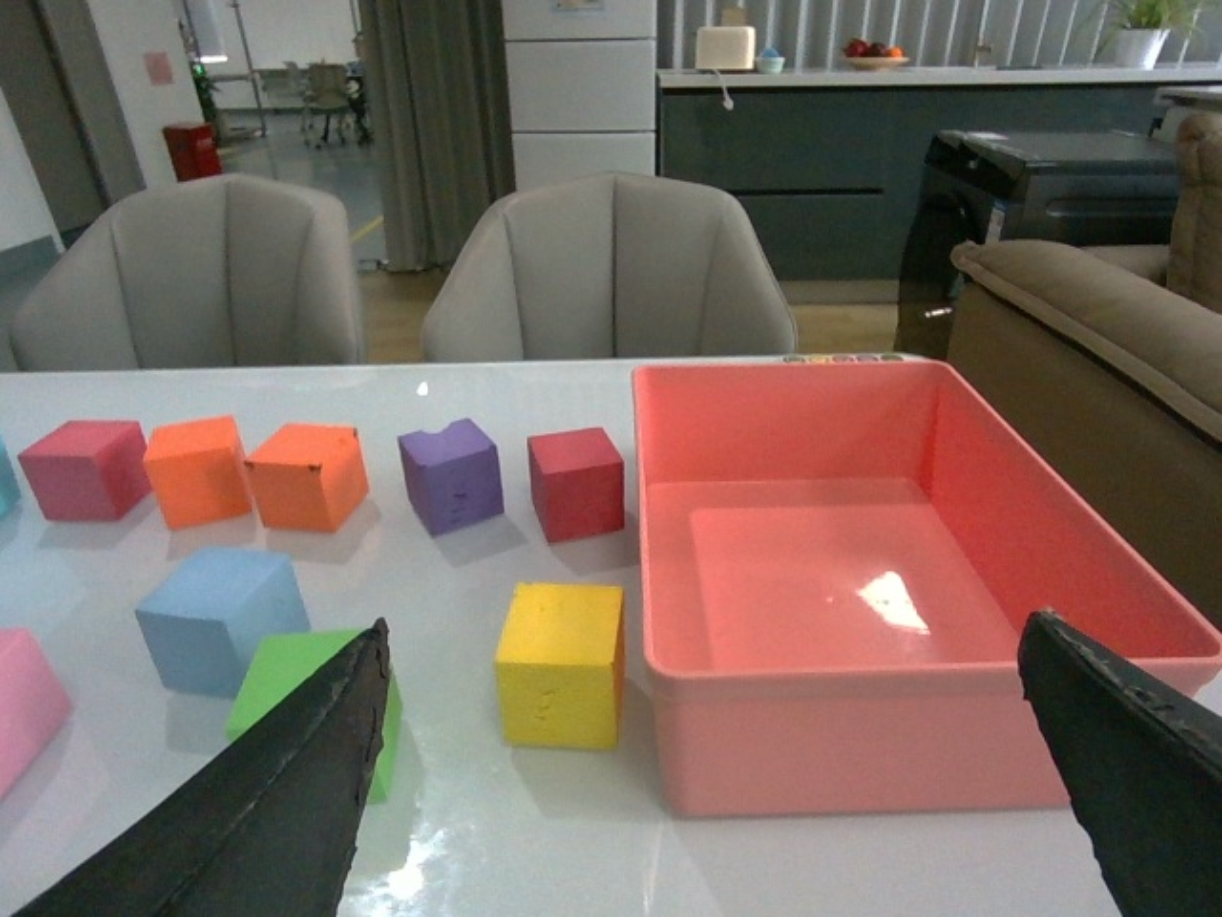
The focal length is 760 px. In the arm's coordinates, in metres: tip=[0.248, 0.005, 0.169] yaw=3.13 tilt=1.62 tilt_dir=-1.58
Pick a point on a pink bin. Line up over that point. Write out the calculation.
Pink bin: at (1146, 631)
Where the gripper would land: below the picture
Gap right in the picture ≈ 0.241 m
Gap up in the picture ≈ 0.205 m
Picture right, in the arm's axes = (cos(yaw), sin(yaw)) = (cos(3.13), sin(3.13)) = (-1.000, 0.012)
Picture up, in the arm's axes = (-sin(yaw), cos(yaw)) = (-0.012, -1.000)
Move = gap right * picture right + gap up * picture up = 0.241 * (-1.000, 0.012) + 0.205 * (-0.012, -1.000) = (-0.243, -0.202) m
Target = tip + move = (0.248, 0.005) + (-0.243, -0.202) = (0.005, -0.197) m
Length of the move = sqrt((-0.243)^2 + (-0.202)^2) = 0.316 m
Lined up before moving (within 0.02 m)? 0.316 >= 0.02, so no
